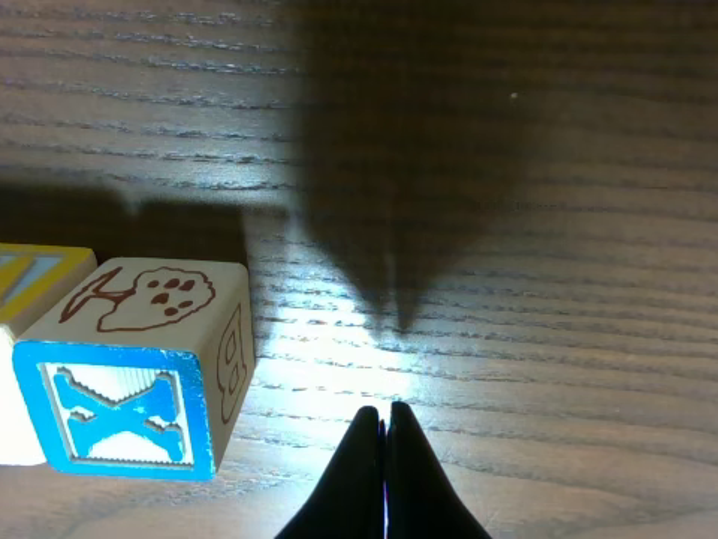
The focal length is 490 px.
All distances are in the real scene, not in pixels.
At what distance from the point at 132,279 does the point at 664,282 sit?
107mm

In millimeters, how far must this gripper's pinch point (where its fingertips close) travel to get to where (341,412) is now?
25

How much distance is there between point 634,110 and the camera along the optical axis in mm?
84

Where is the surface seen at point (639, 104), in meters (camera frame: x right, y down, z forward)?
(0.050, -0.029, 0.083)

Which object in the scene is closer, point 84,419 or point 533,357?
point 84,419

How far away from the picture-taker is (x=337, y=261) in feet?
0.329

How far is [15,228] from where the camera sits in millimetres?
101

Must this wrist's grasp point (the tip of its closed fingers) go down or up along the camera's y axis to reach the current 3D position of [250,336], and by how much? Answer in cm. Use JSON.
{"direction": "up", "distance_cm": 2.0}

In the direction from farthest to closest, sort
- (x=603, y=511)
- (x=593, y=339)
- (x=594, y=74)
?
(x=603, y=511) → (x=593, y=339) → (x=594, y=74)

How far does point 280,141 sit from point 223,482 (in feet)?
0.308

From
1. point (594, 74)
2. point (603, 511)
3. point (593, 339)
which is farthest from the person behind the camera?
point (603, 511)

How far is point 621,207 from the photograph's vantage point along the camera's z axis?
9.2 cm

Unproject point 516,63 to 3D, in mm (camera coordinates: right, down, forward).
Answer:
(27, -35, 82)

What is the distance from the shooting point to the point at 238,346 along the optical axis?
9.7 cm

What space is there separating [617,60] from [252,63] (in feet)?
0.205

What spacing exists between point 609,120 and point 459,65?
2.9 cm

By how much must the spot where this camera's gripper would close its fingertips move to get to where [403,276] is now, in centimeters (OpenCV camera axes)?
(0.6, -3.3, 0.6)

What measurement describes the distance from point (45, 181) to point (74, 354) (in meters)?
0.039

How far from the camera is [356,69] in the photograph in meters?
0.084

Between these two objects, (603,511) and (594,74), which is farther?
(603,511)

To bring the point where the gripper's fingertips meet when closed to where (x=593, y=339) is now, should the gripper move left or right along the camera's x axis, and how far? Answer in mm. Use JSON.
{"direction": "right", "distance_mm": 49}

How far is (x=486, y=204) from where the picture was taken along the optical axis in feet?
0.306

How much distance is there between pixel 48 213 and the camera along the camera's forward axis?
0.099 metres

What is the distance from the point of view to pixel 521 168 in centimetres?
9.0

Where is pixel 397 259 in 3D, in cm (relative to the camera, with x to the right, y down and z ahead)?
(0.8, -0.2, 10.0)

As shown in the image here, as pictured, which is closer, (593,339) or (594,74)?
(594,74)

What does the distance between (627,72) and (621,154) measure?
0.014 metres
